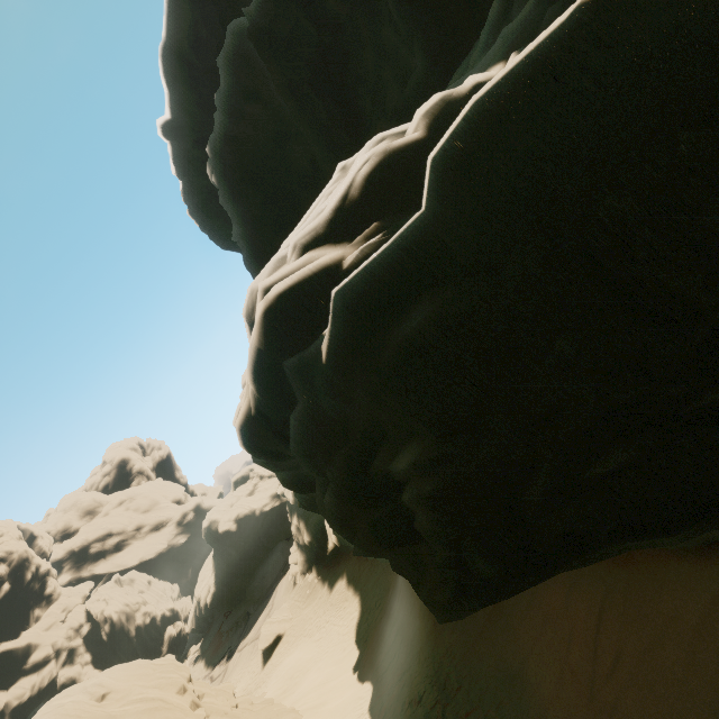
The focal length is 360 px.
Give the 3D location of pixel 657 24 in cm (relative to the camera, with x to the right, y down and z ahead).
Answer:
(220, -247, 265)

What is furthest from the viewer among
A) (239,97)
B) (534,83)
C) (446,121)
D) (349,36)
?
(239,97)

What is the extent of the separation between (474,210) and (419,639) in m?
15.2

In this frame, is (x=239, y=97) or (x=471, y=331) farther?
(x=239, y=97)

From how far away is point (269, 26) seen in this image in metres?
18.0

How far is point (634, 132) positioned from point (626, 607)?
8.25 m

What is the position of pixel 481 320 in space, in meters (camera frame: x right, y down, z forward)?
(1.29, -0.41, 3.81)

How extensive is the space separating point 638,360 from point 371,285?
2.90m

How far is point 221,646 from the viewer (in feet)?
141

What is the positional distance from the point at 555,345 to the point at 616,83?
2206mm

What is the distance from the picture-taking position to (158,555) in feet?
235

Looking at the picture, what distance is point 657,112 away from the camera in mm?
3035

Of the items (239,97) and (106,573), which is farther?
(106,573)

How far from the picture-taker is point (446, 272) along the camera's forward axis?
3977 mm

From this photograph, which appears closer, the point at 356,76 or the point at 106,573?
the point at 356,76

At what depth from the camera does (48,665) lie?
1791 inches

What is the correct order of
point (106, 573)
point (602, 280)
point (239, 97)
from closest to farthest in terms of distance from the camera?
1. point (602, 280)
2. point (239, 97)
3. point (106, 573)

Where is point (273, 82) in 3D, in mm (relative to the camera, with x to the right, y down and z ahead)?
(-4397, -14167, 18391)

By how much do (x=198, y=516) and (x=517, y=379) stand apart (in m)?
89.1

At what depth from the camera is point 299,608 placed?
31.3 metres

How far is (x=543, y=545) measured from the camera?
4594 millimetres

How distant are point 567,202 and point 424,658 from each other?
14.9 meters

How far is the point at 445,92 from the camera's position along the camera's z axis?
6.05 m
